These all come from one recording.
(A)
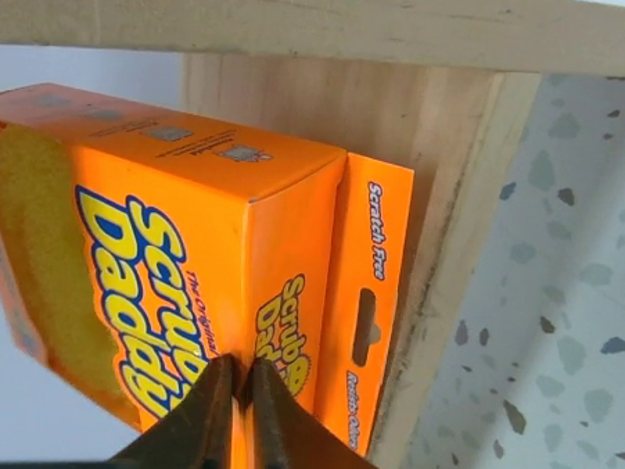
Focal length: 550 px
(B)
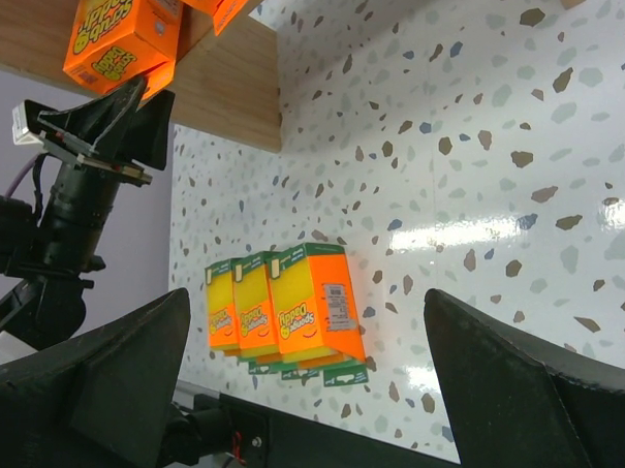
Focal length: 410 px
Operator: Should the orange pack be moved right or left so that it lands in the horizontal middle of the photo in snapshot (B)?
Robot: right
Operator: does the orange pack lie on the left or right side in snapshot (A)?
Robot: left
